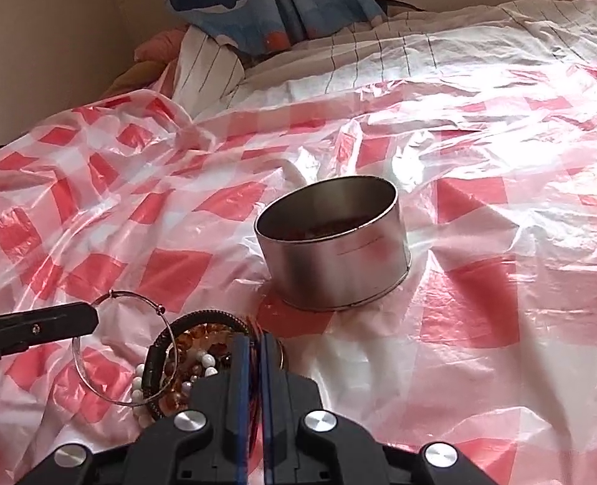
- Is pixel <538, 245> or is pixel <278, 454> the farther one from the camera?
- pixel <538, 245>
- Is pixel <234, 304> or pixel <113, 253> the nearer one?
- pixel <234, 304>
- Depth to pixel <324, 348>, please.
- approx. 209 millimeters
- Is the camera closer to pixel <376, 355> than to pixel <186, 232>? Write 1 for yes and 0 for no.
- 1
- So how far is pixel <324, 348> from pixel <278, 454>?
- approx. 139 millimeters
